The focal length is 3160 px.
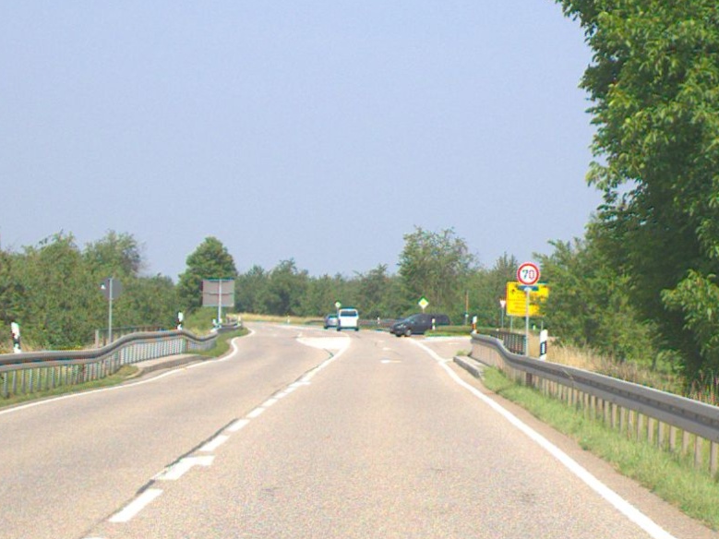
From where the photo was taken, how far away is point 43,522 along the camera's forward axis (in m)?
22.2

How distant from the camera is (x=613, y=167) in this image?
5414cm

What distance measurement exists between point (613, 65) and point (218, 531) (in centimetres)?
3882

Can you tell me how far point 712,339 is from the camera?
197ft

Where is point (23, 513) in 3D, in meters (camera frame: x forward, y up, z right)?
(23.25, -1.79, -2.47)

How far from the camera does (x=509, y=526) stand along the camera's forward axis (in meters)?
22.2

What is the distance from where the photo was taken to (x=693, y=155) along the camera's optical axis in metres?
54.3

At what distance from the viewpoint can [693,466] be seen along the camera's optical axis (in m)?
28.4

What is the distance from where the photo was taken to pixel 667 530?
2183 centimetres

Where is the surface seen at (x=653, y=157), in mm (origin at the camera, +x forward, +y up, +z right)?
(54362, 1914, 5044)

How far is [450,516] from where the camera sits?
23265mm

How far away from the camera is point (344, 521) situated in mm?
22643

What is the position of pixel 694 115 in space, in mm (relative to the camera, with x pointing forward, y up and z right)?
(53887, 2602, 5706)
